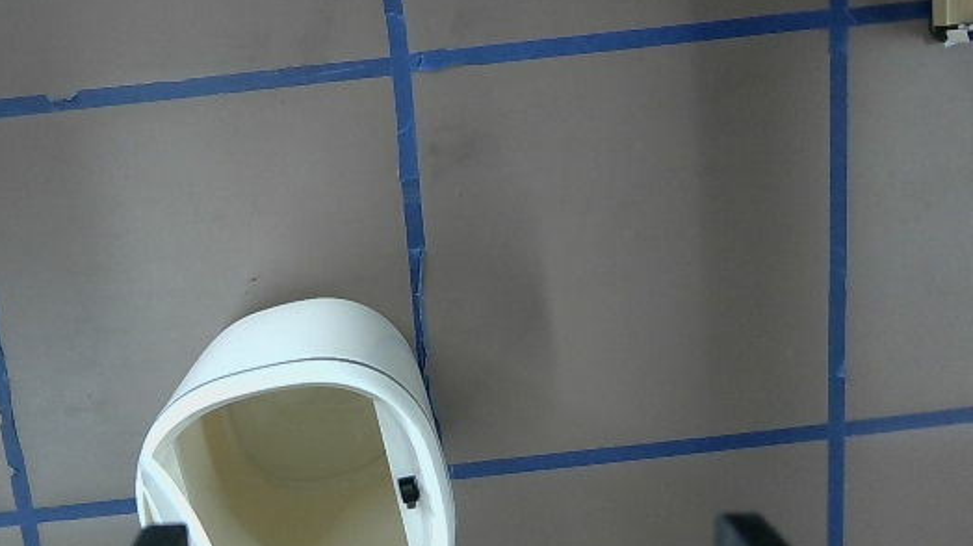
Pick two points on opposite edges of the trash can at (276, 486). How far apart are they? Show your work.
Physical size ≈ 12.6 cm
Edges: (143, 524), (438, 442)
Apparent size = √((438 − 143)² + (524 − 442)²) = 306 px
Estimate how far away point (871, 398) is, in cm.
49.7
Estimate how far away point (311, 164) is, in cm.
46.2
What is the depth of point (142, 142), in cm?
45.8
